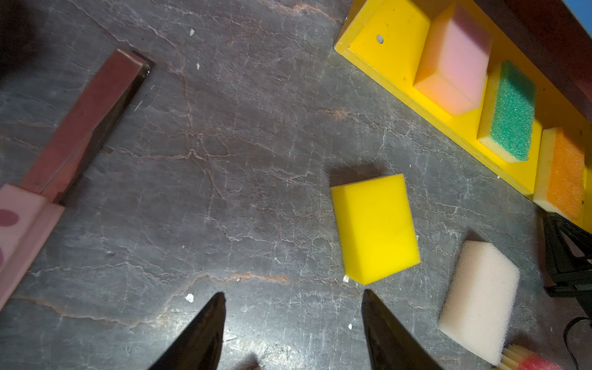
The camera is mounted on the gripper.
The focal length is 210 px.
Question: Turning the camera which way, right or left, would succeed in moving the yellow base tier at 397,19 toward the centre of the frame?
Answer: Right.

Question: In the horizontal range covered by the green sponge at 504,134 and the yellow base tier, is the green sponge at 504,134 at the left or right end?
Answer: Right.

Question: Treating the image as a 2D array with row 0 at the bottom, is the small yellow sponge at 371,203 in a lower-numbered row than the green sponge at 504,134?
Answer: Yes.

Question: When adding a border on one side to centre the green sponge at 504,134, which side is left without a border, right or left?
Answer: Left.

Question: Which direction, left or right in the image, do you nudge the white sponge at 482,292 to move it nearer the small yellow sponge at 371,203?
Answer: Left.

